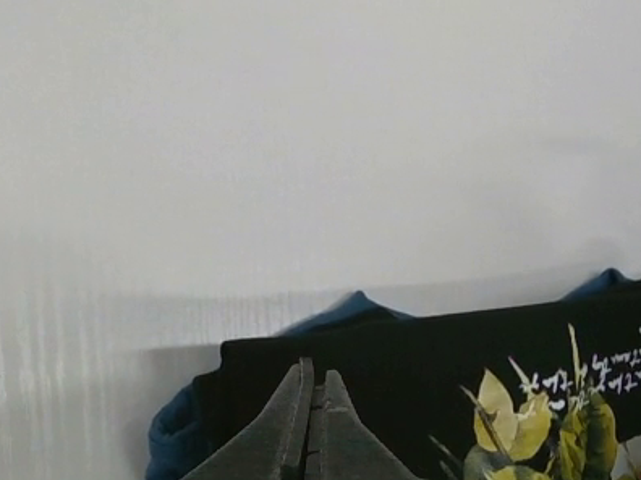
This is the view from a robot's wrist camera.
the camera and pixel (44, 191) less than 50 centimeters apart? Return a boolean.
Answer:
true
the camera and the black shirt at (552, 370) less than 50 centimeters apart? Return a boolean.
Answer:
true
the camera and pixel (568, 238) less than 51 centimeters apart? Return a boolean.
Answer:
true
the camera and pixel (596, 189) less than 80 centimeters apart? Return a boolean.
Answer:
true
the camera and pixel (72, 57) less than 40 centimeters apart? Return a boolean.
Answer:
true
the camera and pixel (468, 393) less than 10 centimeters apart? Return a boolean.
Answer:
false
